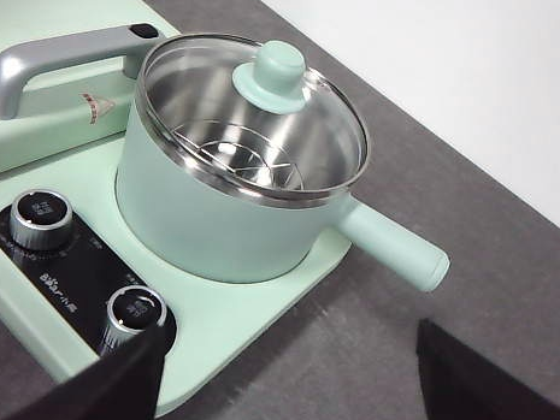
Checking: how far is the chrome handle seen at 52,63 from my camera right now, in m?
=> Maybe 0.339 m.
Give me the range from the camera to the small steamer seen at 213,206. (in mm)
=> It's roughly 314 mm from the lens.
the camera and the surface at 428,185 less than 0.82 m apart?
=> yep
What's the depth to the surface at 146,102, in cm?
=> It's about 31.6 cm away.
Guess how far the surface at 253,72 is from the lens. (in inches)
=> I'd estimate 13.1 in.
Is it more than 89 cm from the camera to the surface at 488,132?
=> nope
